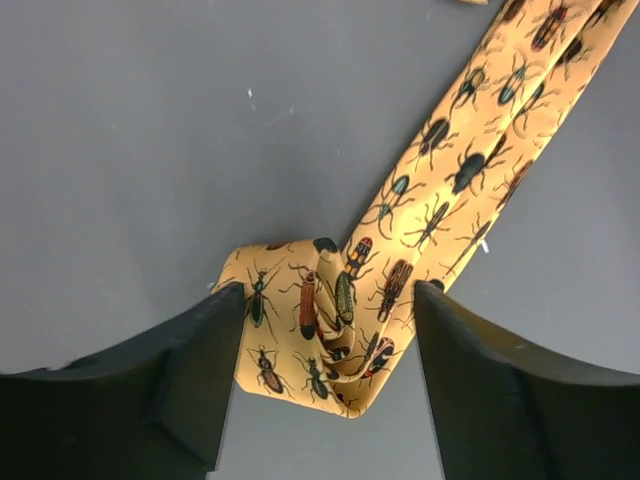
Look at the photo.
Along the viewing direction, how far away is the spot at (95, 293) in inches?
7.0
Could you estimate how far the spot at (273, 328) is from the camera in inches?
5.8
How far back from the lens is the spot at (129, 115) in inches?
6.9
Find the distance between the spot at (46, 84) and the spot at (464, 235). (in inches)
8.1
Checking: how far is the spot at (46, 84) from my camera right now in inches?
6.7
